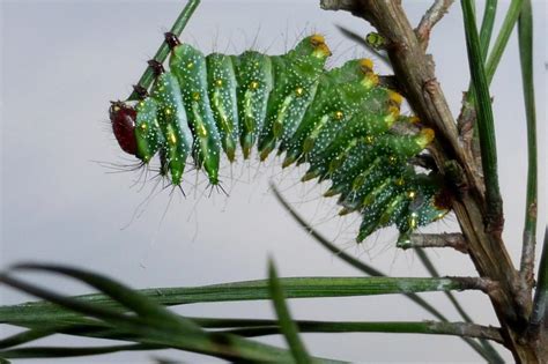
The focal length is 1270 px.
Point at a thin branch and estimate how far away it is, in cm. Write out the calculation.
Location: (436, 242)
Edge pixels: (398, 242), (465, 242)
Span in the image = 465 − 398 = 67 px
Physical span ≈ 1.0 cm
Distance from the camera = focal length × physical span / span in the image = 1270 × 1.0 / 67 = 19.0 cm
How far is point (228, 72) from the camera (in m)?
0.217
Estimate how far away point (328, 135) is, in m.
0.219
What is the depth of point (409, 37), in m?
0.184
